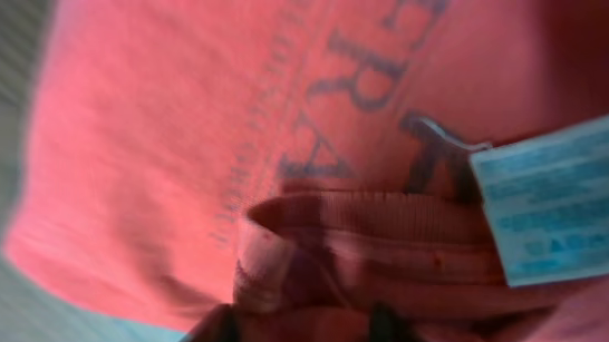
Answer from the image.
(1) How big a vertical shift, in the tool frame, aims the gripper at the white tag?
Solution: up: 39 millimetres
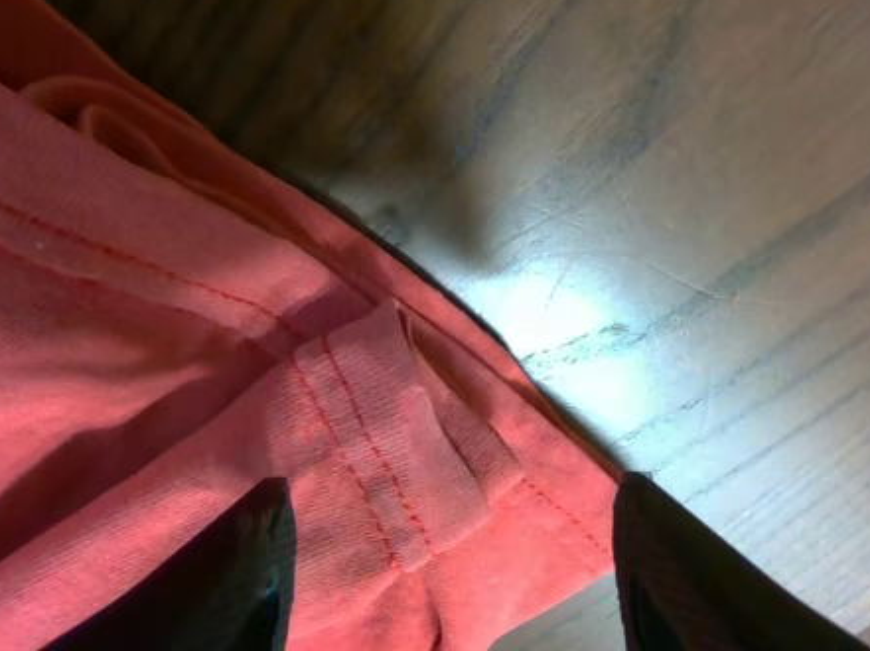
(2) How big a vertical shift, in the tool frame, aims the gripper at the cloth seen at (129, 338)?
Solution: up: 21 millimetres
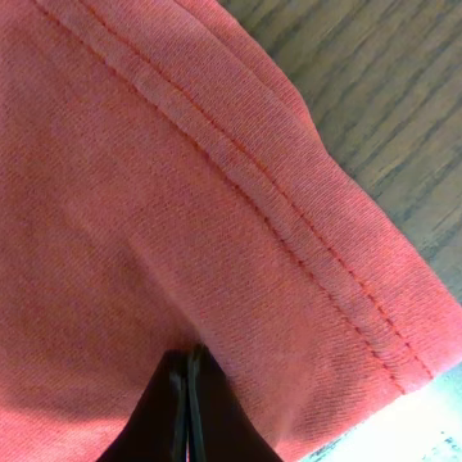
(3) How big a vertical shift, in the tool frame, aims the gripper at the cloth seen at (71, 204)?
Solution: up: 37 millimetres
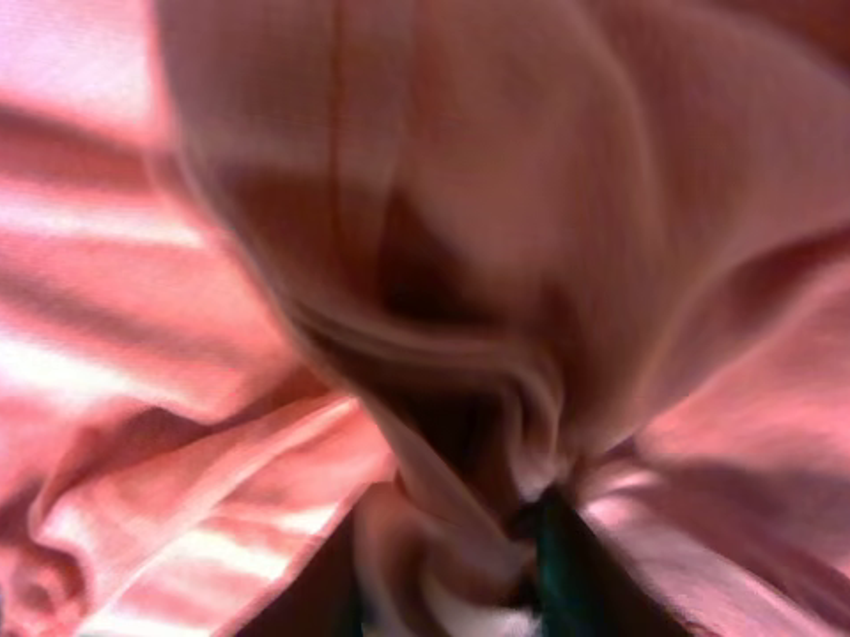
(4) How big a vertical shift, in the tool frame, aims the gripper at the cloth seen at (617, 230)?
Solution: up: 47 millimetres
